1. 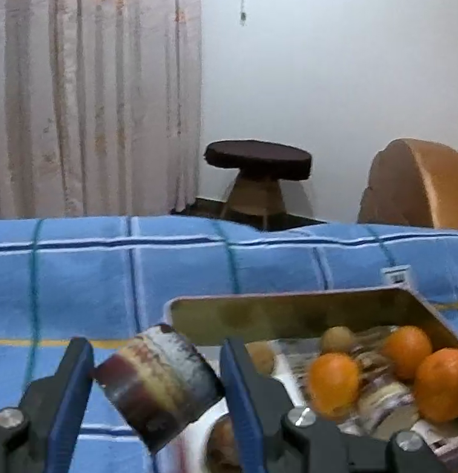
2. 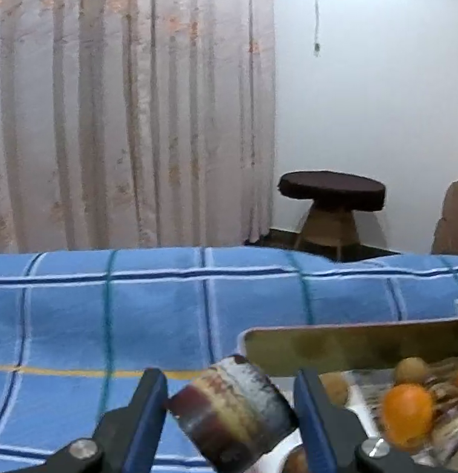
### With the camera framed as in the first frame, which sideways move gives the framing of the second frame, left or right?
left

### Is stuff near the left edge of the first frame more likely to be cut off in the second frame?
no

